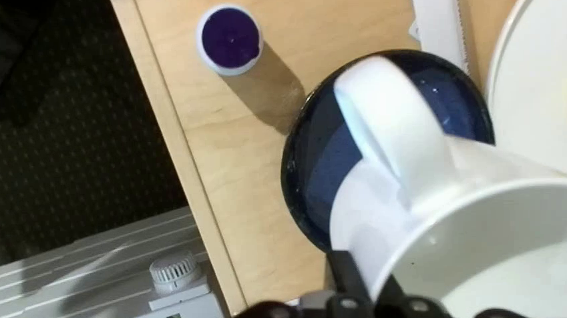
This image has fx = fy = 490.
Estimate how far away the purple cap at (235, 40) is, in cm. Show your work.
Real size ≈ 4.4 cm
Opposite edges: (197, 40), (261, 40)
Size in the image = 261 - 197 = 64 px
Distance from the camera = focal length × real size / size in the image = 490 × 4.4 / 64 = 33.7 cm
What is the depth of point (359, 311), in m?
0.125
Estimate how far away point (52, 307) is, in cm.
73.9
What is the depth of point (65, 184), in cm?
117.8
